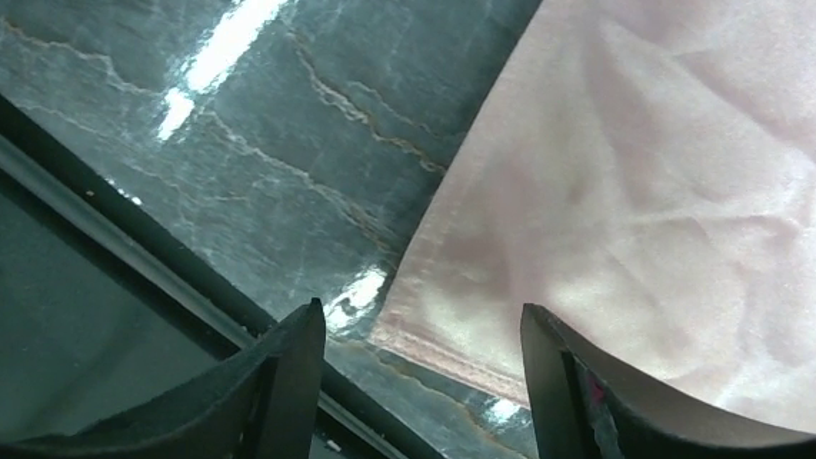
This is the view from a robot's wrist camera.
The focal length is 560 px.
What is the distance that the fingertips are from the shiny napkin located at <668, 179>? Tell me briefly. About 80 millimetres straight-line.
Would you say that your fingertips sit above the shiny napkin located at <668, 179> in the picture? No.
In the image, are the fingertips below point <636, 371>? No.
